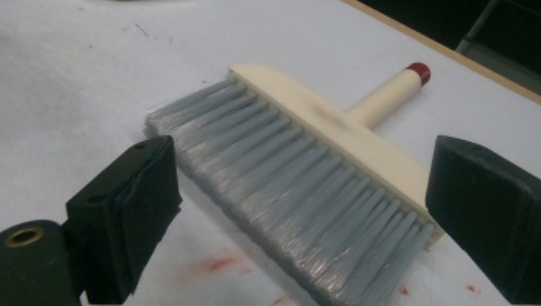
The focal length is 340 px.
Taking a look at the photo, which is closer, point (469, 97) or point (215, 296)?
point (215, 296)

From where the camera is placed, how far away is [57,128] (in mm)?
178

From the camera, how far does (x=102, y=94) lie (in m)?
0.205

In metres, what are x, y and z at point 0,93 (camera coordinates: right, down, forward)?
(-0.150, -0.033, 0.187)

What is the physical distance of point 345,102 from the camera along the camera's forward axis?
263 millimetres

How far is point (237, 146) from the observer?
17.8 cm

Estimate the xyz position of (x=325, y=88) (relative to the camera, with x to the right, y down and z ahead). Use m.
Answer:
(0.045, -0.053, 0.272)

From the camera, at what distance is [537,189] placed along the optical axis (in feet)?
0.218

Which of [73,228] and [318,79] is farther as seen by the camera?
[318,79]

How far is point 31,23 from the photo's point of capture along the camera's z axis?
239 mm

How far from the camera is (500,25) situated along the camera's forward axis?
4.434 feet

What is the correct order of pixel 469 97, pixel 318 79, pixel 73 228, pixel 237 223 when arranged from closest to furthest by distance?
pixel 73 228 < pixel 237 223 < pixel 318 79 < pixel 469 97

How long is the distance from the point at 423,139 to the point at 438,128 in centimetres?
2.8

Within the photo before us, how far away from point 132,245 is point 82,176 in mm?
108

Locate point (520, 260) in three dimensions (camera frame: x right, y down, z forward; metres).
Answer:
(0.051, 0.022, 0.067)

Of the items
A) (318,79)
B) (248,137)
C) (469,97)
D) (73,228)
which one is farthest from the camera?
(469,97)

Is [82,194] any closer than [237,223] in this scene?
Yes

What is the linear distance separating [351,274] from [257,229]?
0.044 metres

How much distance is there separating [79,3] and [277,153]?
226mm

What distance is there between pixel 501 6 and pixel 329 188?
1.592 m

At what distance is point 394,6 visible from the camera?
5.758ft

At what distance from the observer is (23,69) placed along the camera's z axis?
0.670 ft

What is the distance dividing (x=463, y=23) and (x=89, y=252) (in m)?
1.762
